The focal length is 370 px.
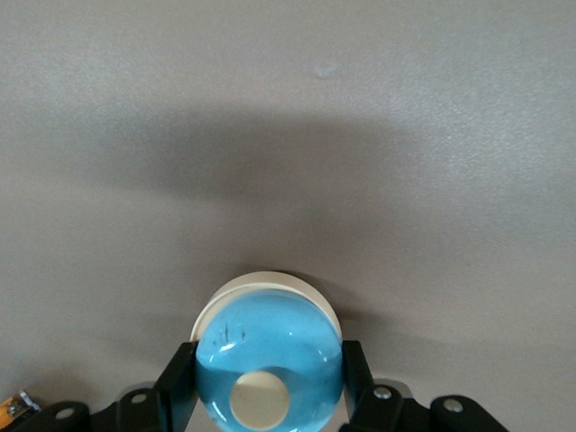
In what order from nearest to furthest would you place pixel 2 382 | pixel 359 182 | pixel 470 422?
pixel 470 422, pixel 359 182, pixel 2 382

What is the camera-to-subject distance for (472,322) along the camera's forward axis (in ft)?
0.50

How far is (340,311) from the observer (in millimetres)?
161

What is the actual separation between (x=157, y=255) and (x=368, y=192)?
98 millimetres

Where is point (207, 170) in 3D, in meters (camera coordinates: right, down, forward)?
(-0.034, -0.019, 0.158)

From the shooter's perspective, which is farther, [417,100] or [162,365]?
[162,365]

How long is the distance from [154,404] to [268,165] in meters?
0.09

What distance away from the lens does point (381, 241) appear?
152 millimetres

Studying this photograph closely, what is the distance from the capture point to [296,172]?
5.99 inches

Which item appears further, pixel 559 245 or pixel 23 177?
pixel 23 177

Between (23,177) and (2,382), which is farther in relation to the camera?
(2,382)

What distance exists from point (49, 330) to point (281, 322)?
13.5 cm

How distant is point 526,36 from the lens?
12.9cm

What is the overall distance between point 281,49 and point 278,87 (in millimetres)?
14

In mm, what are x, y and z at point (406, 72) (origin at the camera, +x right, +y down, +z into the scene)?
(44, -54, 138)

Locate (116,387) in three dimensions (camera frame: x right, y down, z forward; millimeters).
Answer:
(-87, 87, 187)

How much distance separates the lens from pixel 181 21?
0.486 feet

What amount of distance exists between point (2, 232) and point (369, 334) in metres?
0.18

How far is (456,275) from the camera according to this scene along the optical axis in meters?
0.15

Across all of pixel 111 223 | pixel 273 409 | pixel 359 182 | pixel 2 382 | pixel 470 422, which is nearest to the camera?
pixel 470 422

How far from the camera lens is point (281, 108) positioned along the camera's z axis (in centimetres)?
14.8

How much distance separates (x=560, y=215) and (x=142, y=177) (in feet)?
0.56

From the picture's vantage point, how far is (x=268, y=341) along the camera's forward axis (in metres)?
0.12
